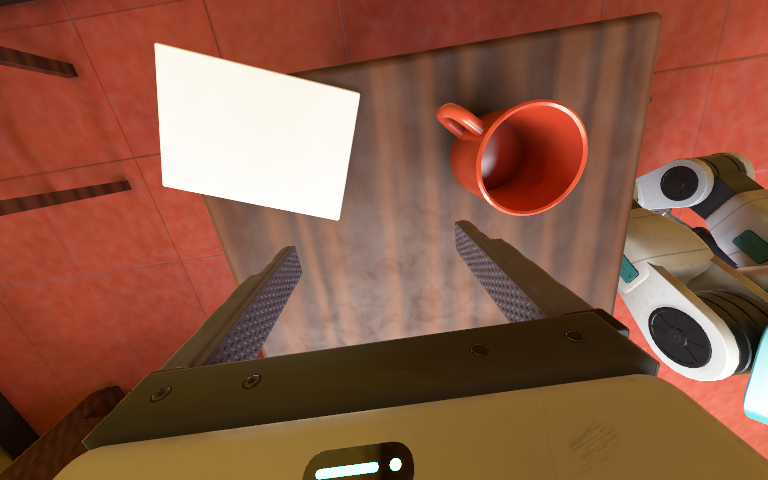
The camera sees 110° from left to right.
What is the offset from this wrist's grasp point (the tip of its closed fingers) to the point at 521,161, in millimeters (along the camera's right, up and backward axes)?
(160, 95, -98)

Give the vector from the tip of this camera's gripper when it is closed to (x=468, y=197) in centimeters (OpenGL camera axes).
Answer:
(10.6, 5.7, -11.6)

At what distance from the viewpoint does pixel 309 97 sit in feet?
0.91

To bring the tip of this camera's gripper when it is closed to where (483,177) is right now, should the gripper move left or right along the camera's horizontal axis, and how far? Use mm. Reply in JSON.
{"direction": "right", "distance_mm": 119}

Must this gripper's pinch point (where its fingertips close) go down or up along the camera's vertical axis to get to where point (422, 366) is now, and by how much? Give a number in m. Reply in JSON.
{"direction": "down", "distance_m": 0.025}

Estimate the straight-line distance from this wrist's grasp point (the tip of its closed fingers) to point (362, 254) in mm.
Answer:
139

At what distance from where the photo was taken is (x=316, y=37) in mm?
889

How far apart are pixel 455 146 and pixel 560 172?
100 mm

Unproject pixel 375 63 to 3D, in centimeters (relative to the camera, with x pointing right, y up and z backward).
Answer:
(-0.9, 17.9, -27.5)

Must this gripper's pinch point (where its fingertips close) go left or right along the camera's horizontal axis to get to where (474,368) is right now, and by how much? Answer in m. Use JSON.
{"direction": "right", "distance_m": 0.027}

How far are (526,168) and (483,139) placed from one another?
4.41 inches

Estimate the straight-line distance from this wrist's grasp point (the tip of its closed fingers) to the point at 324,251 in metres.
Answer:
0.15

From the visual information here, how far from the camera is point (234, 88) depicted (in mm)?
273

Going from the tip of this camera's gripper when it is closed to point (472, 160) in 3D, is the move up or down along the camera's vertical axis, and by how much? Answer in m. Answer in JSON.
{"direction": "up", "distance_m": 0.073}

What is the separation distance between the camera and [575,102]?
29.2 cm

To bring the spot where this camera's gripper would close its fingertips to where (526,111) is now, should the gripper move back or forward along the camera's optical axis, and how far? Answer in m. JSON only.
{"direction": "forward", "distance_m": 0.028}

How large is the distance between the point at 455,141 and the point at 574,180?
11.8 cm

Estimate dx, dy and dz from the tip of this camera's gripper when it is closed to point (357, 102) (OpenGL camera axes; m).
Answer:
(-0.022, 0.149, -0.073)

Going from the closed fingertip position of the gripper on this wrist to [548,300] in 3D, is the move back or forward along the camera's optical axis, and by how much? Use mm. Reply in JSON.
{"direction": "back", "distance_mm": 109}

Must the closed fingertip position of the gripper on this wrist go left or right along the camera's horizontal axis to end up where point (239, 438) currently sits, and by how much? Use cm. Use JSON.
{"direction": "left", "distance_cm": 2.4}
